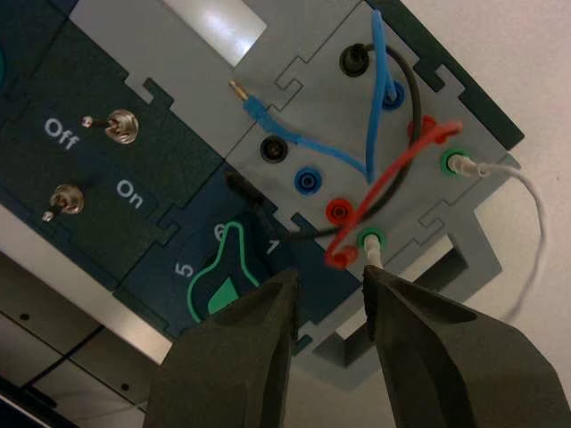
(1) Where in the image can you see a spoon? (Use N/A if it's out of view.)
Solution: N/A
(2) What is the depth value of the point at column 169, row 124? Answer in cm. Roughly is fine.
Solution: 20
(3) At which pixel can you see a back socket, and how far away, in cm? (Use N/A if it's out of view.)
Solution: column 421, row 130, 18 cm
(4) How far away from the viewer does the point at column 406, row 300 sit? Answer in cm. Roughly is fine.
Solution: 10
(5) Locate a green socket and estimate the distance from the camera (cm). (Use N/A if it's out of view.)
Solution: column 370, row 237, 19 cm
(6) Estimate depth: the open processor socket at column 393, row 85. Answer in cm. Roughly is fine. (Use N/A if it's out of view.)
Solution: N/A
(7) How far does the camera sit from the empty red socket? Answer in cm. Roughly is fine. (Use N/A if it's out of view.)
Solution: 19
